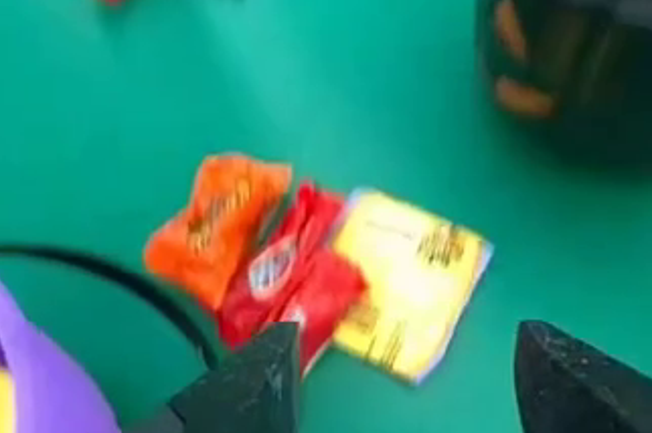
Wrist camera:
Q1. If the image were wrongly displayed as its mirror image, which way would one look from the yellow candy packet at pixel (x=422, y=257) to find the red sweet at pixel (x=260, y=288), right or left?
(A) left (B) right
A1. (B) right

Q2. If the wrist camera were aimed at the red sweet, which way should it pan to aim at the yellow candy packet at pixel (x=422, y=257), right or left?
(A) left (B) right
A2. (B) right

